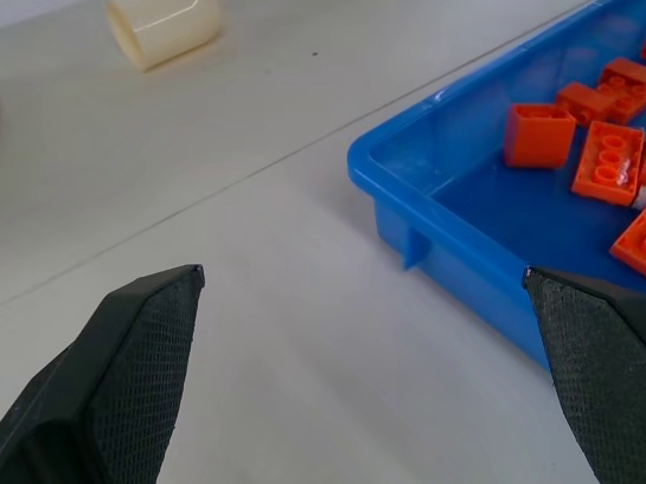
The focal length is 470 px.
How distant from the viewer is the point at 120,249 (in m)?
0.259

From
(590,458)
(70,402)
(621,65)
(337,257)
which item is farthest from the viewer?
(621,65)

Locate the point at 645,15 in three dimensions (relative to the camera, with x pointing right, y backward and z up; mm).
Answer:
(223, -319, 157)

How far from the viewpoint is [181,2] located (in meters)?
0.379

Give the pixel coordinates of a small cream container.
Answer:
(165, 18)

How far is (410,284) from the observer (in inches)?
8.95

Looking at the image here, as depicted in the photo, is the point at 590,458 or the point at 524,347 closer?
the point at 590,458

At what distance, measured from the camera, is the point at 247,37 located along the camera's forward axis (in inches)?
16.28

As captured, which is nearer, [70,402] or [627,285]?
[70,402]

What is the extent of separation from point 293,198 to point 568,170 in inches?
6.25

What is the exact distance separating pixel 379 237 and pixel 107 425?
0.650 ft

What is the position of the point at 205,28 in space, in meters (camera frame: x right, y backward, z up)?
(-0.101, -0.396, 0.183)

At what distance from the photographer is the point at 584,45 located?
28.5 cm

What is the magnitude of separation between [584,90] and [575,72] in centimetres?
1.4

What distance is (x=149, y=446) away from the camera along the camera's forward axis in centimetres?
7.1

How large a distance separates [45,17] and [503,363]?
0.535m

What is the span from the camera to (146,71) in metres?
0.391

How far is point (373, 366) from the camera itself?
201 mm
